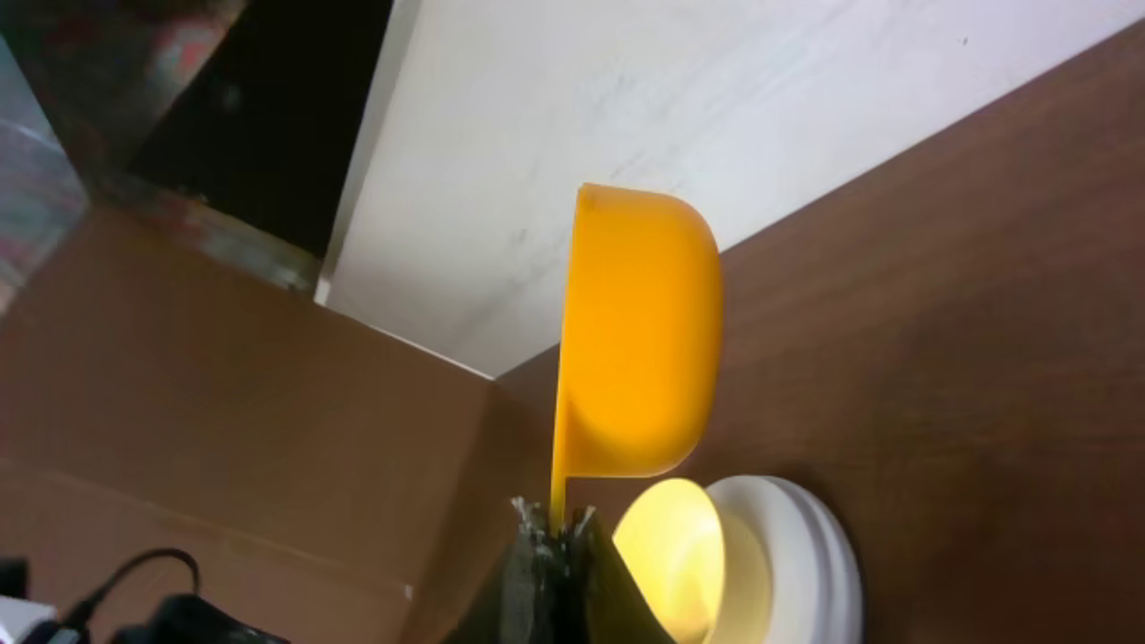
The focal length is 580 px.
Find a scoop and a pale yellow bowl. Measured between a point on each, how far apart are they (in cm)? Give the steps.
Scoop: at (641, 331), depth ≈ 10.1 cm
Pale yellow bowl: at (689, 548), depth ≈ 38.6 cm
Offset across the image ≈ 16.4 cm
Depth offset = 38.6 - 10.1 = 28.5 cm
Total distance = √(offset across the image² + depth offset²) = √(16.4² + 28.5²) = 32.9 cm
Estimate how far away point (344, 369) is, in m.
1.076
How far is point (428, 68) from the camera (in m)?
0.514
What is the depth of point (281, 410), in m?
1.010
